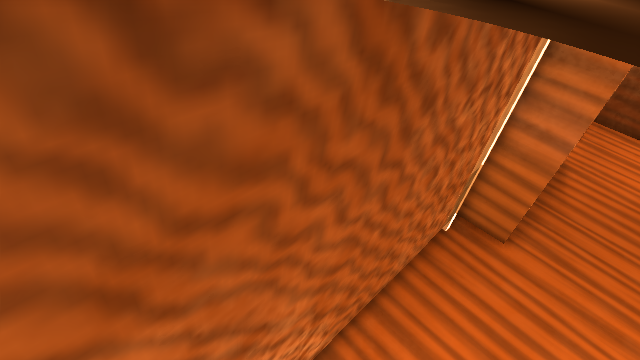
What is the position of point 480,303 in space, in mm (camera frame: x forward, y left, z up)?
(732, -333, -256)

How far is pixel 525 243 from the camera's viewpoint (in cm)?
88.2

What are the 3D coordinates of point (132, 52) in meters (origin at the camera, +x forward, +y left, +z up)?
(0.128, 0.068, 0.046)

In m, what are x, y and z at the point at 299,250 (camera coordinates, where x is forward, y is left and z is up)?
(0.327, 0.019, -0.065)

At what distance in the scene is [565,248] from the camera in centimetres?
88.6

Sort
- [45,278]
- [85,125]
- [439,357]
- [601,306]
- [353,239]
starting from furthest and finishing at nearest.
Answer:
[601,306], [439,357], [353,239], [45,278], [85,125]

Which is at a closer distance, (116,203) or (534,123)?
(116,203)

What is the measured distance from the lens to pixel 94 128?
5.24 inches

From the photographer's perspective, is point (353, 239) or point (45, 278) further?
point (353, 239)

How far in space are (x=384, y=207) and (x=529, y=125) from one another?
0.466 meters

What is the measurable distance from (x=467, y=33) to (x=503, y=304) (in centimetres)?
61.2

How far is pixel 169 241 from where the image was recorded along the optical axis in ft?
0.639

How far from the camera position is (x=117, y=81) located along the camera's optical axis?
0.130 metres

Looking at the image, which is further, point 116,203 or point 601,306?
point 601,306

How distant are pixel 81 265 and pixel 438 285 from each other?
2.358 ft

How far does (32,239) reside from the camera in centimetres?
13.8

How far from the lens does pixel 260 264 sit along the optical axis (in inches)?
11.26

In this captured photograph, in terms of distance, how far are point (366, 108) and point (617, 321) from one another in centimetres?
82.8

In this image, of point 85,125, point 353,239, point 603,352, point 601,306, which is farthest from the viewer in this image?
point 601,306

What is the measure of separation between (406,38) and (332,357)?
1.779 ft

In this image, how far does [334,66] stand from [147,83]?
116 millimetres

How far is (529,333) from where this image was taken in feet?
2.278

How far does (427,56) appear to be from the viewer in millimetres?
307
